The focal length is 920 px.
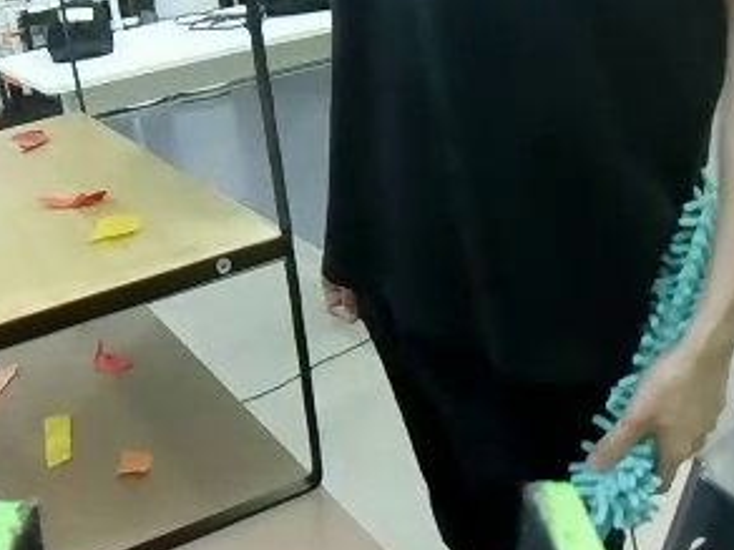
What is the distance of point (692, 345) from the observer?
0.579 metres

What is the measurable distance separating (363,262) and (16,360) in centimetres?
30.8

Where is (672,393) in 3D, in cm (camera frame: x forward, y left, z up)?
(57.3, -20.0, -7.6)

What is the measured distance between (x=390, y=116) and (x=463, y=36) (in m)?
0.109

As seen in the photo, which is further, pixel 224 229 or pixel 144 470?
pixel 144 470

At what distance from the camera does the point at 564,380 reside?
0.686 metres

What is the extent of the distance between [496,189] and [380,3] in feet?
0.567

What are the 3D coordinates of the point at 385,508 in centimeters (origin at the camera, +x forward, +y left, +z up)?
(164.5, -4.2, -42.6)

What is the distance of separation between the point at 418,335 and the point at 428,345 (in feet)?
0.040

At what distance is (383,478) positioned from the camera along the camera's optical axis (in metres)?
1.722

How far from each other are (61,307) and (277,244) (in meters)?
0.111

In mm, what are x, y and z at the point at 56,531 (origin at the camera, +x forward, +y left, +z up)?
(516, 183, -157)

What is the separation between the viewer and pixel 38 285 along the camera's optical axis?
440 mm

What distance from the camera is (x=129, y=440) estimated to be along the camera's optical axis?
0.597m

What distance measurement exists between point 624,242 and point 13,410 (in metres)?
0.466

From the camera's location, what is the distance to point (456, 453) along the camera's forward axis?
31.89 inches

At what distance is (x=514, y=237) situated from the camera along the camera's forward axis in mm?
655

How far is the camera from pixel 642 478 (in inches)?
22.89

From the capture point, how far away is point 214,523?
20.06 inches
